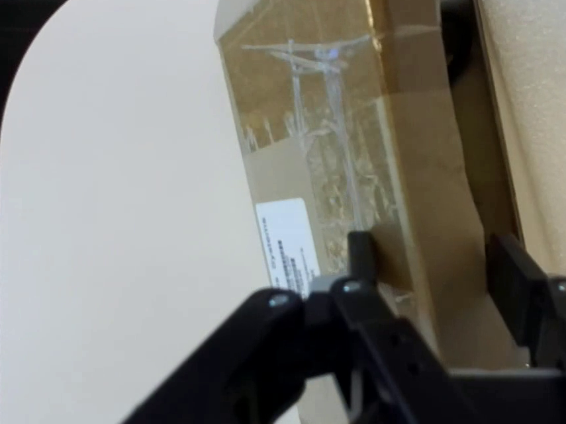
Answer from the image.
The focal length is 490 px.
Q1. Range to the spot at (145,21)?
(A) 605 mm (B) 161 mm (C) 312 mm
A1. C

Q2. What distance is the spot at (449,339) from the camera at?
(A) 144 mm (B) 364 mm (C) 229 mm
A2. A

Q3. What's the distance to the spot at (316,116) from the camera position?
(A) 288 mm (B) 170 mm (C) 101 mm (D) 488 mm
A3. B

Q4. is the spot at (478,33) closer than 90 mm to the camera
(A) No (B) Yes
A4. A

Q5. what depth is the spot at (417,406) at
(A) 44 mm (B) 75 mm
A5. B

Q6. Report the depth value at the spot at (276,38).
(A) 187 mm (B) 51 mm (C) 121 mm (D) 78 mm
A6. A

Q7. Depth reading at the spot at (220,126)?
(A) 207 mm (B) 143 mm (C) 429 mm (D) 298 mm
A7. D

